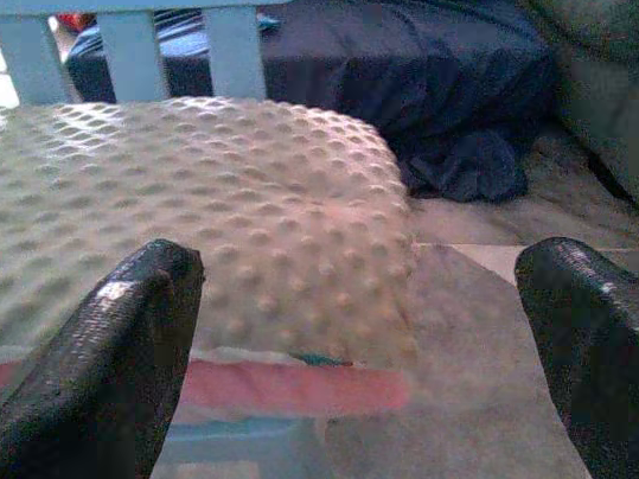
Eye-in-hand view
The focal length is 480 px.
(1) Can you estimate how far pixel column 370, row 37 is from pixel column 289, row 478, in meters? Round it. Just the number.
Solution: 0.73
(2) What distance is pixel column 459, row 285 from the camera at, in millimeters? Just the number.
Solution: 764
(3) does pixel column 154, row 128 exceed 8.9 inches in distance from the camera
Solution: yes
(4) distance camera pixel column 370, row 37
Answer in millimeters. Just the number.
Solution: 854
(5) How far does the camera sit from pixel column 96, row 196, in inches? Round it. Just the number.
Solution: 11
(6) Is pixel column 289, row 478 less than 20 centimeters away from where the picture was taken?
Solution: no
